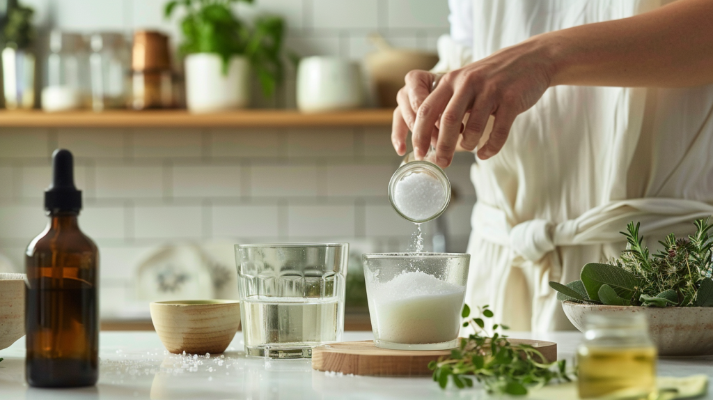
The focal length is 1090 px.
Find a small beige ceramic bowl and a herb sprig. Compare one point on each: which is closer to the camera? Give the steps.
Small beige ceramic bowl: pixel (196, 325), depth ≈ 89.7 cm
Herb sprig: pixel (496, 362), depth ≈ 72.1 cm
Comparison: 72.1 < 89.7
Answer: herb sprig
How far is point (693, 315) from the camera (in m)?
0.821
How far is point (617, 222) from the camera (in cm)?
110.5
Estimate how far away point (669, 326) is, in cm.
82.9
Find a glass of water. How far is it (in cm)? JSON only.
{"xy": [291, 297], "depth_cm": 86.7}
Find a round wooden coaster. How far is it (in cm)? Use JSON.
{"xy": [393, 359], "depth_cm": 78.1}
